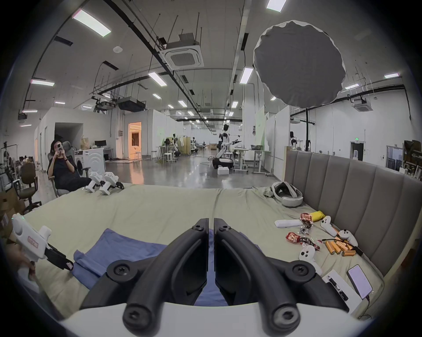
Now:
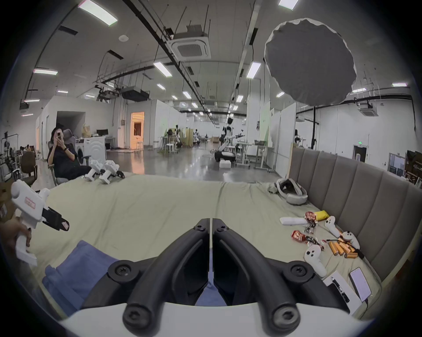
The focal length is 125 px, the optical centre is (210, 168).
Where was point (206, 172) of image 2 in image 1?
[206, 180]
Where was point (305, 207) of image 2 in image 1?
[301, 209]
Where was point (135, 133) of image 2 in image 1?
[133, 144]
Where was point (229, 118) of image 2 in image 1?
[225, 125]
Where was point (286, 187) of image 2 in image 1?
[282, 190]
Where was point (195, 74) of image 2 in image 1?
[190, 82]
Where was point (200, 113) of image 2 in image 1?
[197, 120]
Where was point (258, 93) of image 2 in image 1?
[253, 98]
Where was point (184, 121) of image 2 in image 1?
[181, 129]
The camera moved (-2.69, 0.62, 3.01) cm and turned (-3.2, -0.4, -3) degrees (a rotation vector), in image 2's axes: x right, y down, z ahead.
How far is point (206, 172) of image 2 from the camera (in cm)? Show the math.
Match in image 1: (206, 180)
Lens distortion: small
With the camera's turn undone = (206, 180) rotated by (3.2, 0.4, 3) degrees = (206, 173)
Disparity in y = 173 - 172 = 1 px, too small to triangulate
Estimated depth ≈ 309.2 cm
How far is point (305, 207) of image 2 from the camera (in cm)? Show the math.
Match in image 1: (301, 209)
Lens distortion: too large to triangulate
Estimated depth ≈ 59.3 cm
